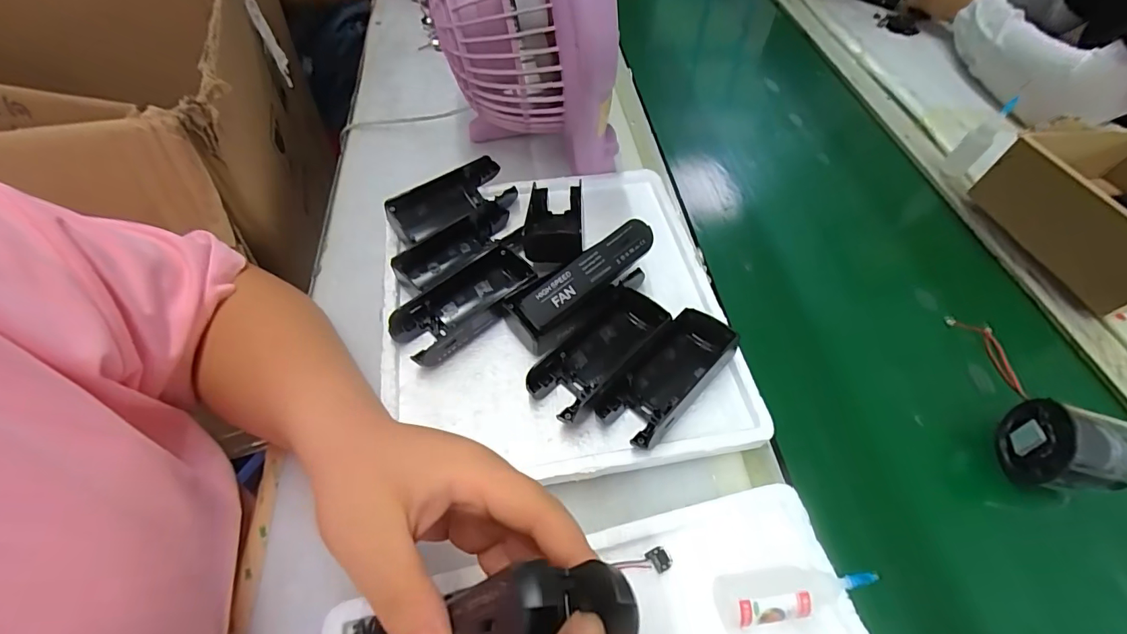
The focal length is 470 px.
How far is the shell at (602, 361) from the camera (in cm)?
33.5
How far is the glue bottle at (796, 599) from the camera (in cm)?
25.6
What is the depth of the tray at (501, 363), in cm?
35.8
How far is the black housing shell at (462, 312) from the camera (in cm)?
35.2
